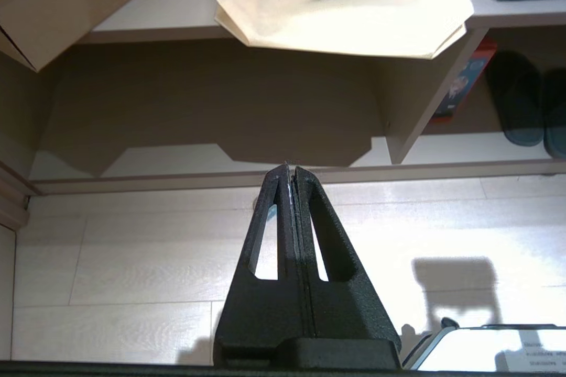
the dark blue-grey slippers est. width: 4.1 inches
